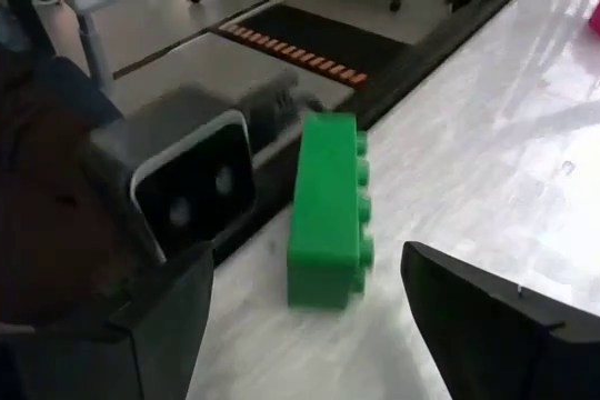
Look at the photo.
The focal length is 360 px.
The camera sees the long green block at column 325, row 211 at a depth of 11 centimeters.
